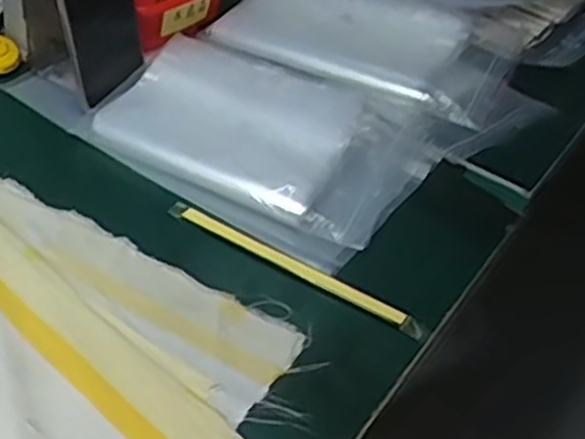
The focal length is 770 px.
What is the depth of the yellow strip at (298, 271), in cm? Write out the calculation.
Opposite edges: (182, 211), (408, 323)
Real span ≈ 18.1 cm
Span in the image = √((408 - 182)² + (323 - 211)²) = 252 px
Distance = focal length · real span / span in the image = 770 · 18.1 / 252 = 55.3 cm
